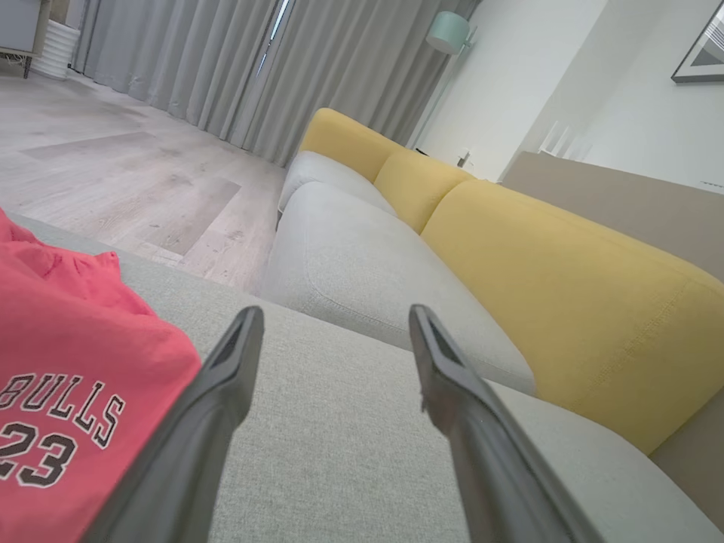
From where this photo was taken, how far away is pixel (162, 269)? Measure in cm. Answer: I'd say 39 centimeters.
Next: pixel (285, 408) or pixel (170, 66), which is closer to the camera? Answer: Looks like pixel (285, 408).
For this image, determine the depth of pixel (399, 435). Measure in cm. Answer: It's roughly 31 centimeters from the lens.
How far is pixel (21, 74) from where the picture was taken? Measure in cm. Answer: That's 212 centimeters.
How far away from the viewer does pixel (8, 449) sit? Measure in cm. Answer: Estimated at 14 centimeters.
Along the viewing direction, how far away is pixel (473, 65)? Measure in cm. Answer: Roughly 284 centimeters from the viewpoint.
